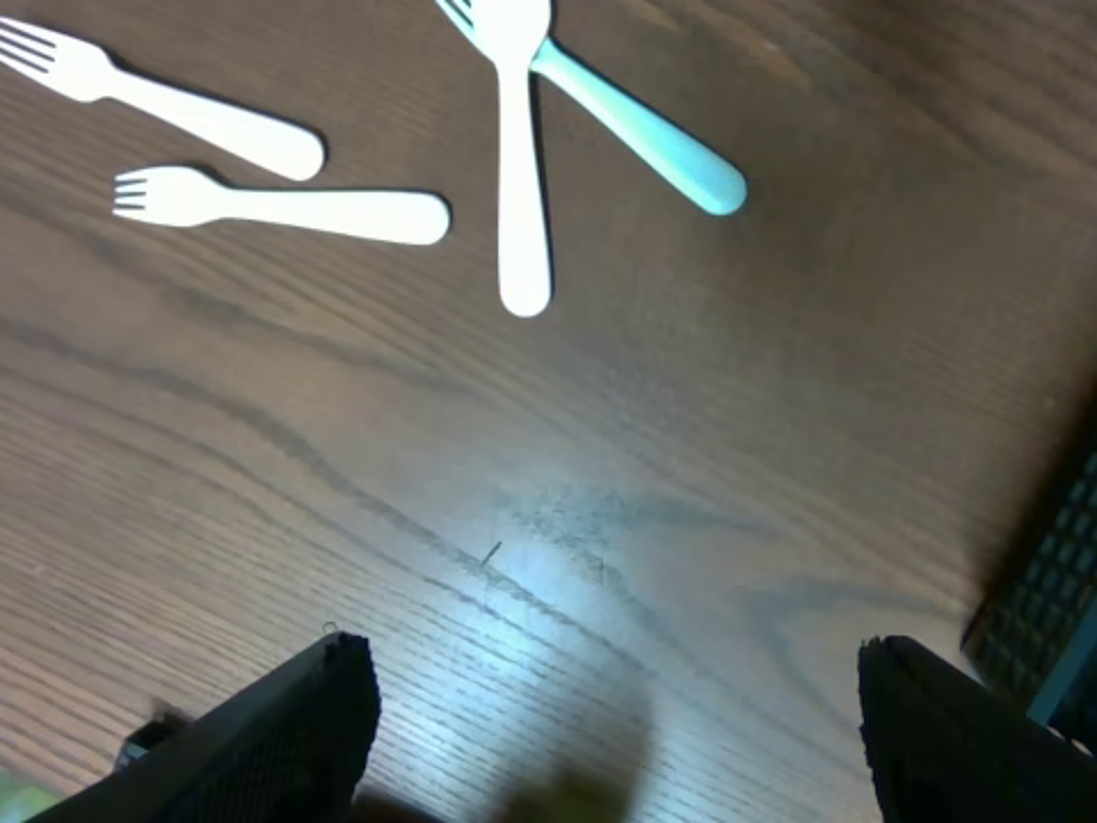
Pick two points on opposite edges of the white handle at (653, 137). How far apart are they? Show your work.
Physical size: about 10.9 cm
Edges: (541, 50), (740, 204)
Size in pixels = sqrt((740 - 541)^2 + (204 - 50)^2) = 252 px
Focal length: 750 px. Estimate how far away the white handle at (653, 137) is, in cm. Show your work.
Distance = focal length * physical size / size in pixels = 750 * 10.9 / 252 = 32.4 cm
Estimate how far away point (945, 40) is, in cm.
31.3
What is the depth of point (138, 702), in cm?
35.4
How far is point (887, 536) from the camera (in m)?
0.323
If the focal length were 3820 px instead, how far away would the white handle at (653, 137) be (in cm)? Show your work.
Distance = focal length * physical size / size in pixels = 3820 * 10.9 / 252 = 165.2 cm
